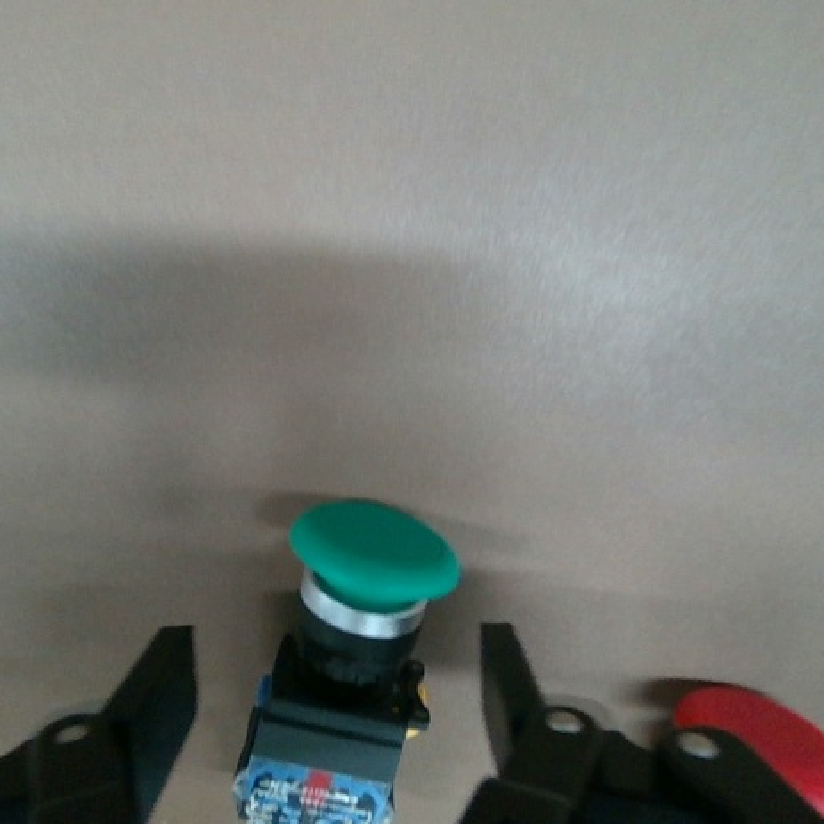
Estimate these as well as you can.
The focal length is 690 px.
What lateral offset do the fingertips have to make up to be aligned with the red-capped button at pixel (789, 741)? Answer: Seen from the wrist camera, the red-capped button at pixel (789, 741) is offset from the fingertips by 4.2 inches to the right.
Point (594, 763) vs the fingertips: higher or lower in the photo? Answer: Point (594, 763) is lower in the photo.
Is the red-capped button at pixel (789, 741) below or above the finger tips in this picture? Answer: In the picture, the red-capped button at pixel (789, 741) is below the finger tips.
